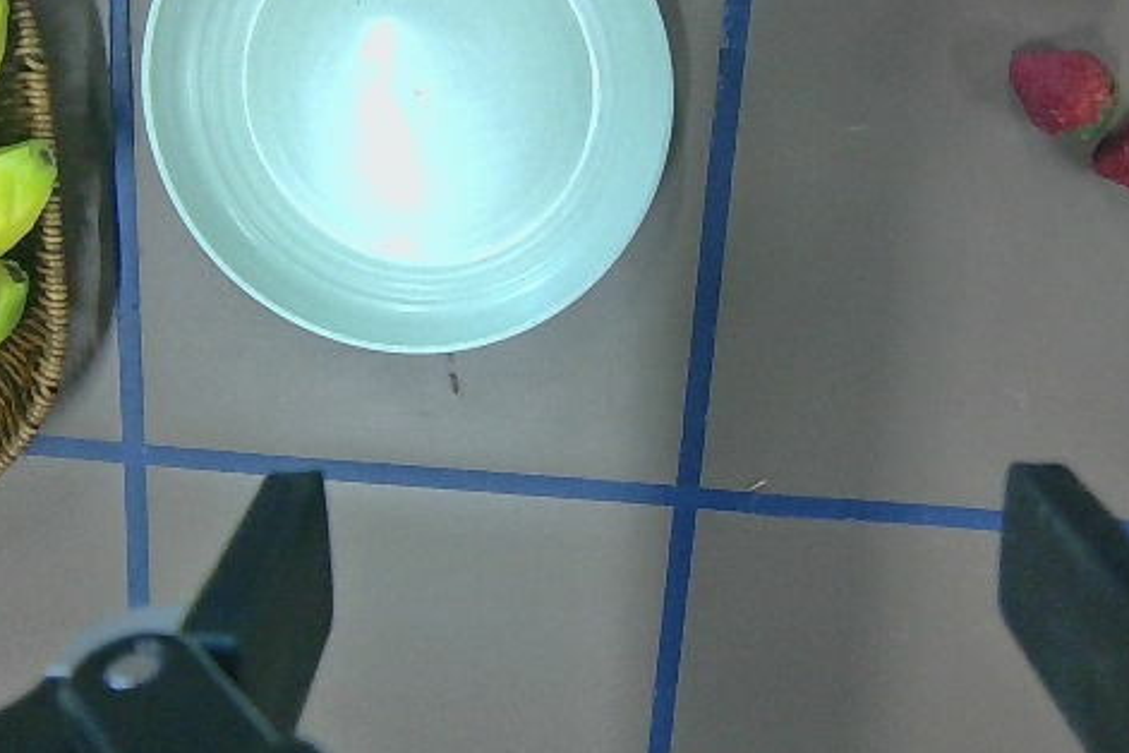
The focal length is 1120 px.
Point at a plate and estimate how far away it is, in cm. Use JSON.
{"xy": [411, 101], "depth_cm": 43.3}
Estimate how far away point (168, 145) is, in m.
0.424
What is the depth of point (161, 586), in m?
0.501
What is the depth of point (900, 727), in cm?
50.5
